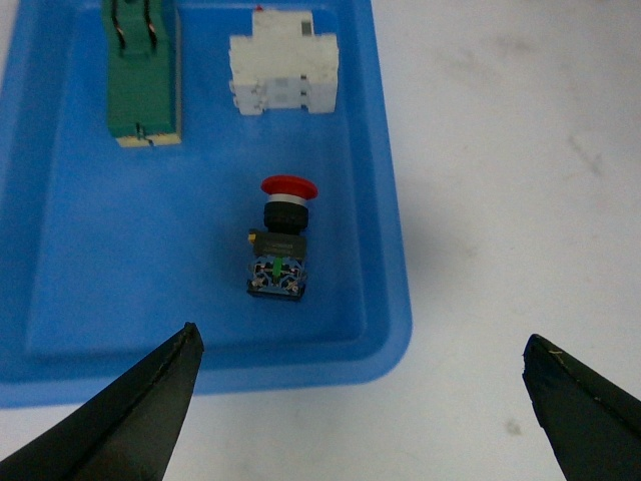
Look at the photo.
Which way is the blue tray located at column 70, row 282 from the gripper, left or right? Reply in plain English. Left!
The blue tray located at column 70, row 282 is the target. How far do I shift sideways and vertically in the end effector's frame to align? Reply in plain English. Go 0.171 m left and 0.079 m down.
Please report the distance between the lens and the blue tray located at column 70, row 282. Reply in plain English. Approximately 0.257 m.
